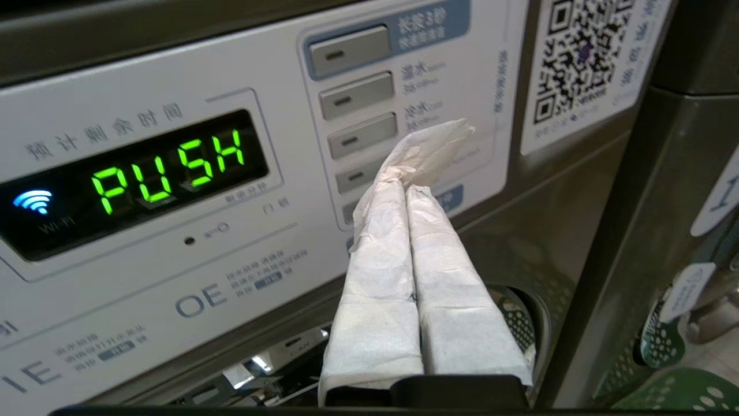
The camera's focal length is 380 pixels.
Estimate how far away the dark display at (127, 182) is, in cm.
11.4
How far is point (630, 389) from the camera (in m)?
0.675
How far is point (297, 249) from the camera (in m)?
0.147
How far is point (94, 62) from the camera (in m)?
0.089
